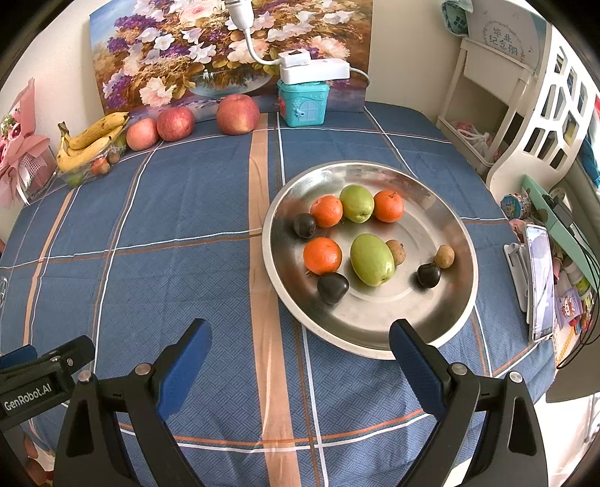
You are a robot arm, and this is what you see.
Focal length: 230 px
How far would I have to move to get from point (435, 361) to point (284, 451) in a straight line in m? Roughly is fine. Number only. 0.15
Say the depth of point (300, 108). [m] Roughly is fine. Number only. 0.34
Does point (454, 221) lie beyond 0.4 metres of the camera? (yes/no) No.
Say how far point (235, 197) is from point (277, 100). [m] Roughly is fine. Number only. 0.27
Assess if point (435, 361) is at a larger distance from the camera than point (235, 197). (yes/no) No.
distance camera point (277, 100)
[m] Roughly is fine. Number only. 0.39
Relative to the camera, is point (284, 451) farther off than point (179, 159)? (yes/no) No.
